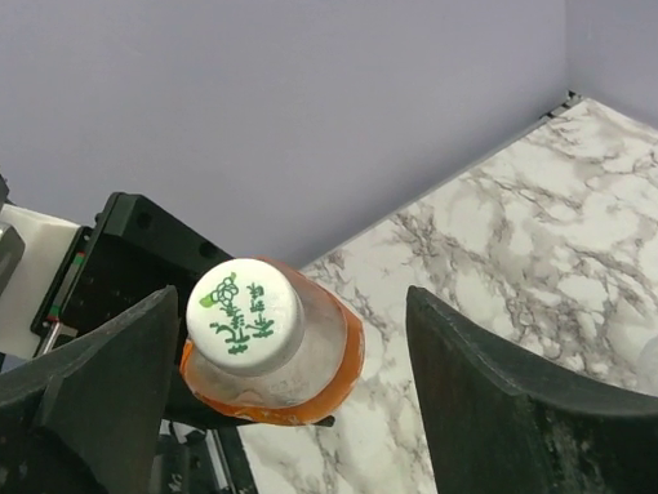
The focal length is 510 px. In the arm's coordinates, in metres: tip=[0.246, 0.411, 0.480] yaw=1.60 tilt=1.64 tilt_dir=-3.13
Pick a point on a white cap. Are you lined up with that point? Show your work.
White cap: at (244, 314)
Spot straight below the gripper: below the image
Gap right in the image ≈ -0.005 m
Gap up in the image ≈ -0.015 m, after correcting for the viewing angle (in raw pixels, the point is above the landing spot)
Image right, in the arm's axes = (cos(yaw), sin(yaw)) = (cos(1.60), sin(1.60)) = (-0.029, 1.000)
Image up, in the arm's axes = (-sin(yaw), cos(yaw)) = (-1.000, -0.029)
Move = gap right · image right + gap up · image up = -0.005 · (-0.029, 1.000) + (-0.015) · (-1.000, -0.029) = (0.015, -0.005) m
Target = tip + move = (0.246, 0.411) + (0.015, -0.005) = (0.261, 0.406) m
Length of the move = √(0.015² + (-0.005)²) = 0.016 m
Lined up (within 0.02 m)? 0.016 < 0.02, so yes
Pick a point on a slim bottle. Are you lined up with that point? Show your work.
Slim bottle: at (272, 354)
Spot straight below the gripper: below the image
Gap right in the image ≈ 0.000 m
Gap up in the image ≈ -0.024 m, after correcting for the viewing angle (in raw pixels, the point is above the landing spot)
Image right, in the arm's axes = (cos(yaw), sin(yaw)) = (cos(1.60), sin(1.60)) = (-0.029, 1.000)
Image up, in the arm's axes = (-sin(yaw), cos(yaw)) = (-1.000, -0.029)
Move = gap right · image right + gap up · image up = 0.000 · (-0.029, 1.000) + (-0.024) · (-1.000, -0.029) = (0.024, 0.001) m
Target = tip + move = (0.246, 0.411) + (0.024, 0.001) = (0.270, 0.412) m
Length of the move = √(0.024² + 0.001²) = 0.024 m
Lined up (within 0.02 m)? 0.024 ≥ 0.02, so no
